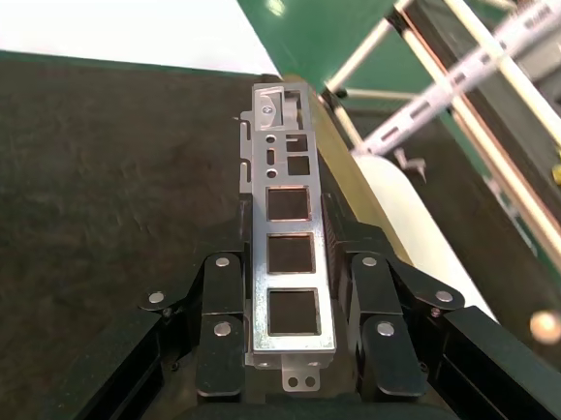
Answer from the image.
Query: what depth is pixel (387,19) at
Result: The z-distance from the camera to pixel (387,19) is 99.8 cm.
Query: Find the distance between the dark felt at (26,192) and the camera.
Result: The dark felt at (26,192) lies at roughly 23.6 cm from the camera.
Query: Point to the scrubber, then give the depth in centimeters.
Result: I don't see any scrubber in this image.
